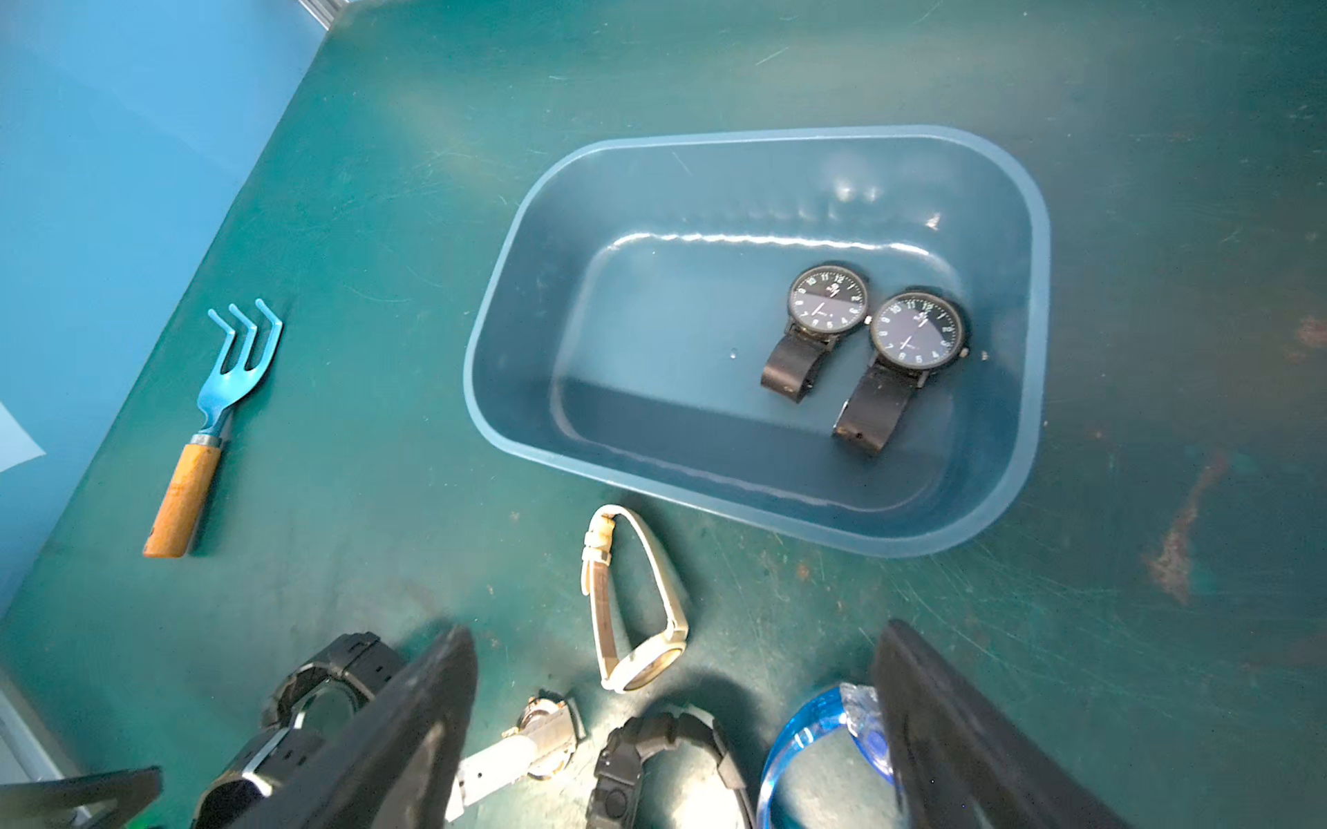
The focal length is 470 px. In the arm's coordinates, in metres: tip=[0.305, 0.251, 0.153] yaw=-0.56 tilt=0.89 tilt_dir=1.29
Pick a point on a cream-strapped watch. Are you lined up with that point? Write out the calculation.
Cream-strapped watch: pixel (624, 675)
Going straight down, the gripper lands at: (759, 629)
Offset right in the image ≈ -0.055 m
Offset up in the image ≈ -0.017 m
Image right, in the arm's axes = (cos(yaw), sin(yaw)) = (cos(-0.56), sin(-0.56)) = (0.847, -0.531)
Image up, in the arm's axes = (-sin(yaw), cos(yaw)) = (0.531, 0.847)
Move = offset right × image right + offset up × image up = -0.055 × (0.847, -0.531) + (-0.017) × (0.531, 0.847) = (-0.056, 0.015) m
New position = tip + move = (0.305, 0.251) + (-0.056, 0.015) = (0.249, 0.266) m
Distance to move = √((-0.056)² + 0.015²) = 0.058 m
Lined up (within 0.02 m)? 0.058 ≥ 0.02, so no
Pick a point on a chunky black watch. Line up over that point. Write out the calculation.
Chunky black watch: pixel (826, 295)
Going straight down, the gripper lands at: (759, 629)
Offset right in the image ≈ 0.048 m
Offset up in the image ≈ 0.151 m
Image right, in the arm's axes = (cos(yaw), sin(yaw)) = (cos(-0.56), sin(-0.56)) = (0.847, -0.531)
Image up, in the arm's axes = (-sin(yaw), cos(yaw)) = (0.531, 0.847)
Move = offset right × image right + offset up × image up = 0.048 × (0.847, -0.531) + 0.151 × (0.531, 0.847) = (0.121, 0.102) m
New position = tip + move = (0.305, 0.251) + (0.121, 0.102) = (0.426, 0.353) m
Distance to move = √(0.121² + 0.102²) = 0.158 m
Lined up before the move (within 0.02 m)? 0.158 ≥ 0.02, so no
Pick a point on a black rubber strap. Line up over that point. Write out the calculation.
Black rubber strap: pixel (873, 410)
Going straight down, the gripper lands at: (759, 629)
Offset right in the image ≈ 0.060 m
Offset up in the image ≈ 0.087 m
Image right, in the arm's axes = (cos(yaw), sin(yaw)) = (cos(-0.56), sin(-0.56)) = (0.847, -0.531)
Image up, in the arm's axes = (-sin(yaw), cos(yaw)) = (0.531, 0.847)
Move = offset right × image right + offset up × image up = 0.060 × (0.847, -0.531) + 0.087 × (0.531, 0.847) = (0.097, 0.042) m
New position = tip + move = (0.305, 0.251) + (0.097, 0.042) = (0.402, 0.293) m
Distance to move = √(0.097² + 0.042²) = 0.106 m
Lined up before the move (within 0.02 m)? 0.106 ≥ 0.02, so no
